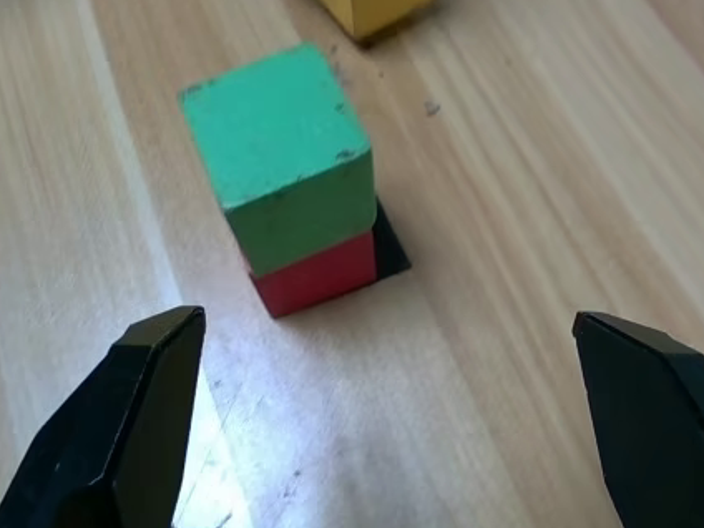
(1) Depth estimate for the spot at (402, 208), please.
A) 24.6 cm B) 14.2 cm C) 8.2 cm
Solution: A
(2) Report the depth value at the spot at (625, 190).
A) 24.0 cm B) 14.0 cm C) 41.3 cm D) 71.0 cm
Solution: A
(3) The spot at (234, 30) further away than the spot at (633, 409)?
A) Yes B) No
Solution: A
